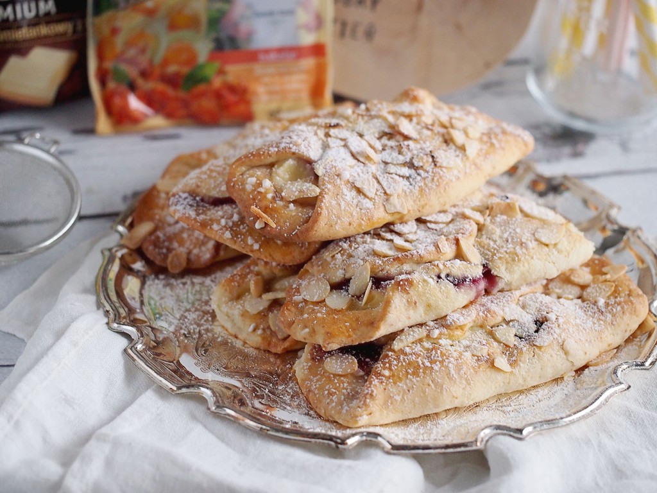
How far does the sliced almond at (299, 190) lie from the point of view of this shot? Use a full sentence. The estimated depth of the sliced almond at (299, 190) from the camera is 42.3 centimetres.
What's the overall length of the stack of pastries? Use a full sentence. At full length, the stack of pastries measures close to 20.5 centimetres.
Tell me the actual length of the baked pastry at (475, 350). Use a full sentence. The physical length of the baked pastry at (475, 350) comes to roughly 13.4 centimetres.
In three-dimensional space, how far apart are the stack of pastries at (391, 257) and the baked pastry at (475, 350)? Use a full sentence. The straight-line distance between the stack of pastries at (391, 257) and the baked pastry at (475, 350) is 4.9 centimetres.
